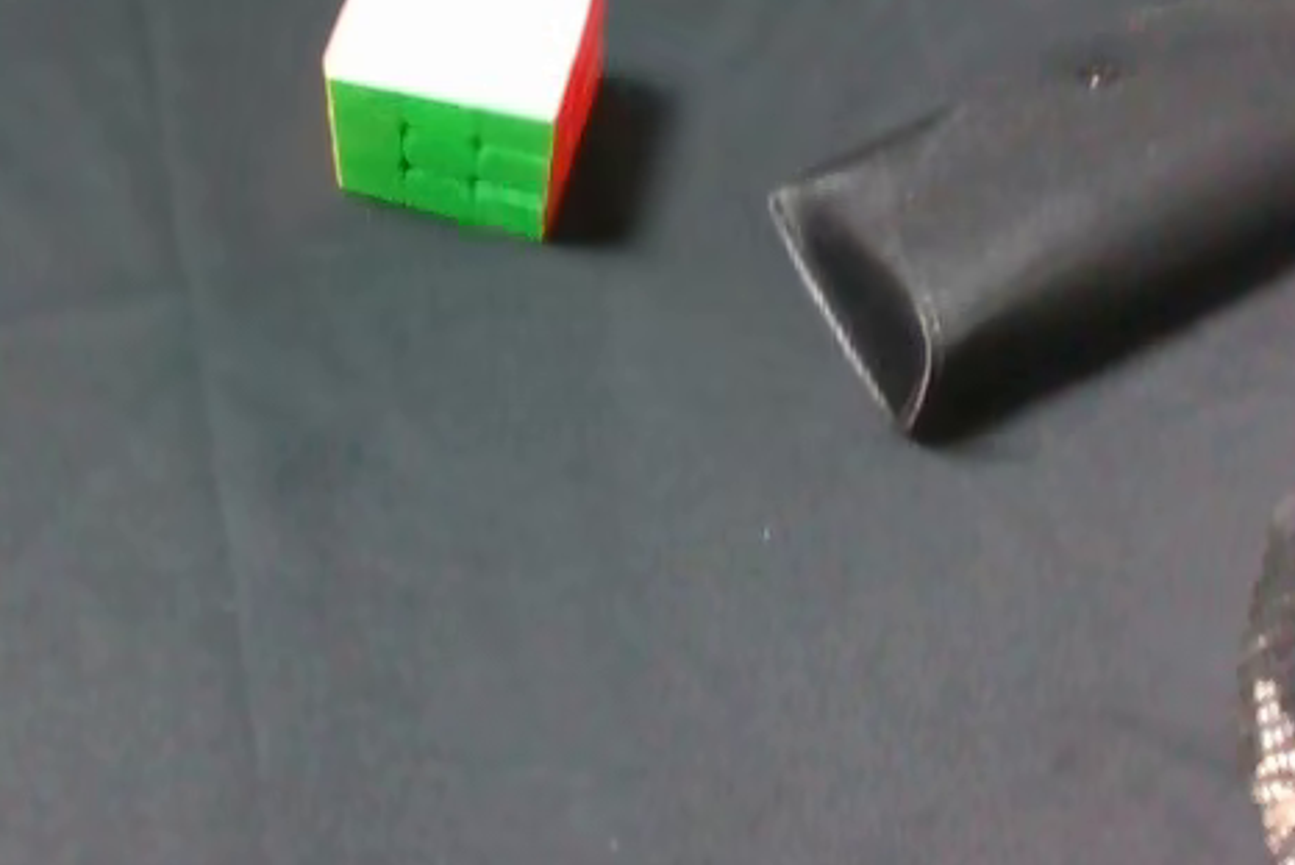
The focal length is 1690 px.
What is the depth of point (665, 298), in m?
0.420
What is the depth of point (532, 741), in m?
0.364
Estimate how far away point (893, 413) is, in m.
0.399
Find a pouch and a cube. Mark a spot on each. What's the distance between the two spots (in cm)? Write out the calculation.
Pouch: pixel (1085, 198), depth ≈ 39.4 cm
Cube: pixel (465, 65), depth ≈ 39.0 cm
Offset in the image plane ≈ 14.7 cm
Depth offset = 39.4 − 39.0 = 0.4 cm
Straight-line distance = √(offset in the image plane² + depth offset²) = √(14.7² + 0.4²) = 14.7 cm
